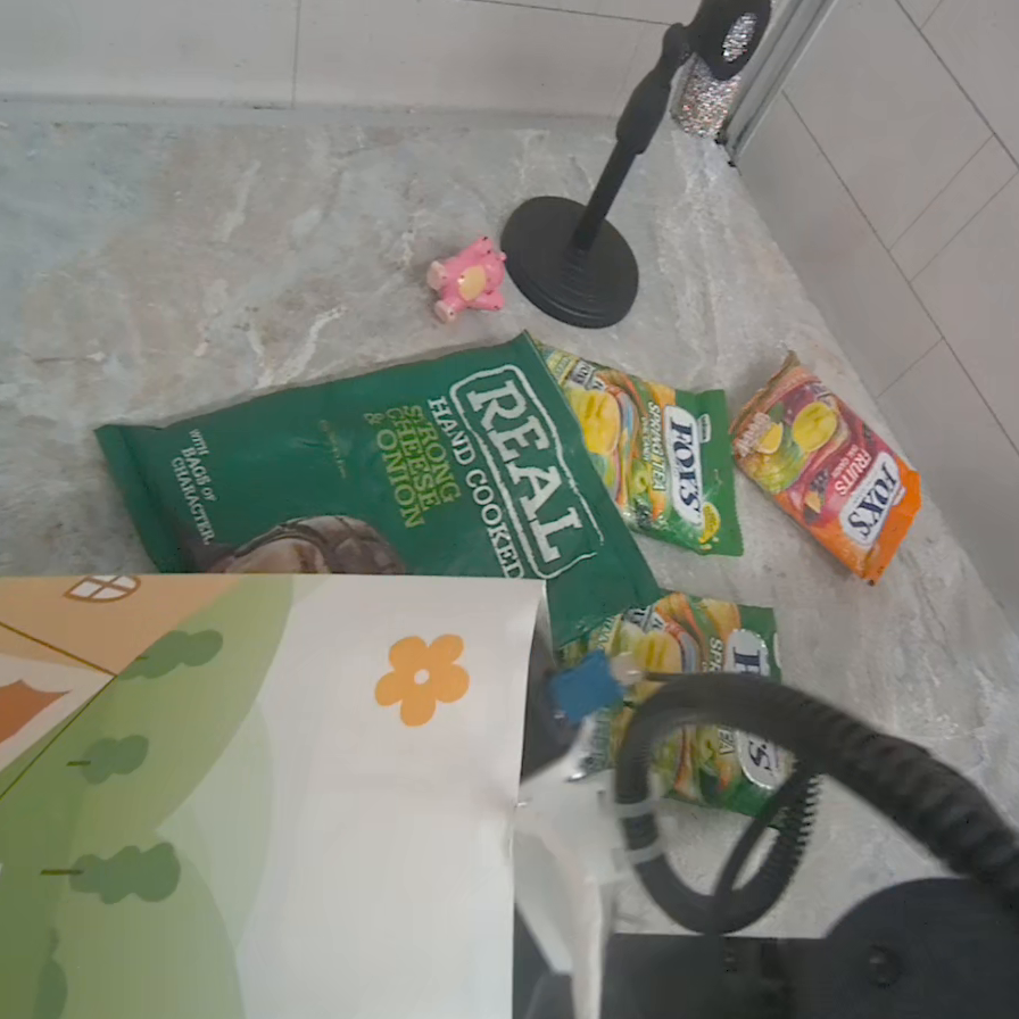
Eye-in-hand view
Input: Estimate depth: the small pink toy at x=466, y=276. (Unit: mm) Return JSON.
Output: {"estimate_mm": 526}
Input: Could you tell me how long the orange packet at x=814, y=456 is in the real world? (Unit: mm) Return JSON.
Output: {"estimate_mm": 160}
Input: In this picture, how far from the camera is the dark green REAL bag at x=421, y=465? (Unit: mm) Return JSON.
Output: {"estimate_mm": 464}
